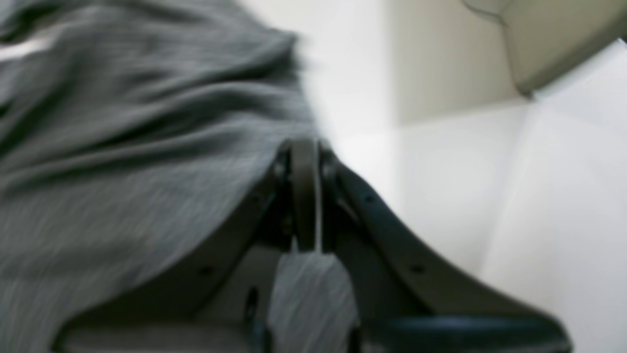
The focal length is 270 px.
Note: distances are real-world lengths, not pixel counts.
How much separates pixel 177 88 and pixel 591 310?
1.303 ft

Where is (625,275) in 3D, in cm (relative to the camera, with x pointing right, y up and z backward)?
(31.3, -9.9, -26.3)

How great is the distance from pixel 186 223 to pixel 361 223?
0.129 m

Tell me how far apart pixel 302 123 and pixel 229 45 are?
8.4 centimetres

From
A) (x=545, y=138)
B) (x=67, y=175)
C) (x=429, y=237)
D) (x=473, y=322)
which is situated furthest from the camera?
(x=545, y=138)

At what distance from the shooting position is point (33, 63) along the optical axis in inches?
6.42

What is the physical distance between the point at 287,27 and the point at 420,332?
26.4cm

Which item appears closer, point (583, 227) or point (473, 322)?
point (473, 322)

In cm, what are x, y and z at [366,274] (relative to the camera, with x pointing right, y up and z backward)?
(1.4, -2.7, -7.4)

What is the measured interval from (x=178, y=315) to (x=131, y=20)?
9.23 inches

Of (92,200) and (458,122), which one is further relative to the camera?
(458,122)

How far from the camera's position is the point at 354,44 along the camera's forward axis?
0.261 meters

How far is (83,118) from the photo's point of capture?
0.169m

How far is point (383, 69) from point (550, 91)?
0.731 feet

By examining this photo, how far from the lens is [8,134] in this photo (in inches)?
6.04

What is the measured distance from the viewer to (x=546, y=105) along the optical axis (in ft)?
1.013

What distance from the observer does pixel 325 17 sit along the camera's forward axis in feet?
0.859

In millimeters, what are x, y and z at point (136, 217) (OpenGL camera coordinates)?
(-107, -25, -162)

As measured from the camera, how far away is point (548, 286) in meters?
0.234

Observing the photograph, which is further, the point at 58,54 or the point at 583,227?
the point at 583,227

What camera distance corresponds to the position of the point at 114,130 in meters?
0.170

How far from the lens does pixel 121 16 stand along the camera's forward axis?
196 mm

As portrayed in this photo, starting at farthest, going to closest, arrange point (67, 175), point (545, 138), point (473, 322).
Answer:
point (545, 138)
point (67, 175)
point (473, 322)
